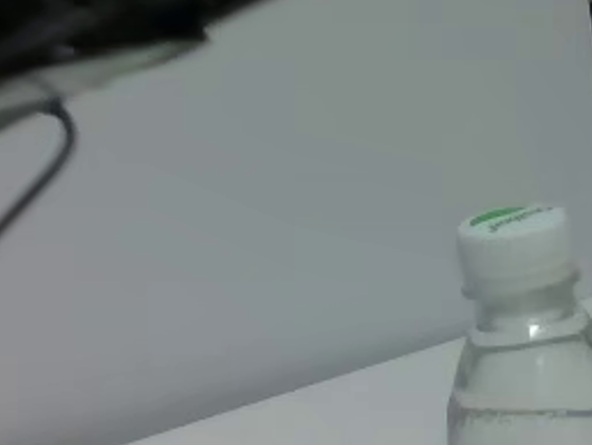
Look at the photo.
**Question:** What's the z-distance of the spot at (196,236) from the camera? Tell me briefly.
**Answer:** 80.5 centimetres or so.

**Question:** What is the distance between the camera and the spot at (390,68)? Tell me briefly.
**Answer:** It's 81.3 centimetres away.

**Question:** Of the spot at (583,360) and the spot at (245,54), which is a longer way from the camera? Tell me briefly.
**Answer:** The spot at (245,54) is further.

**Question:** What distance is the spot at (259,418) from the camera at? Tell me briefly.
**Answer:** 78.9 centimetres, roughly.

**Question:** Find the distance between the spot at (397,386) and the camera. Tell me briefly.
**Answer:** The depth is 79.3 centimetres.

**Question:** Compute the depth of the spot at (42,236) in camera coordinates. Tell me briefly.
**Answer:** I'd estimate 78.6 centimetres.

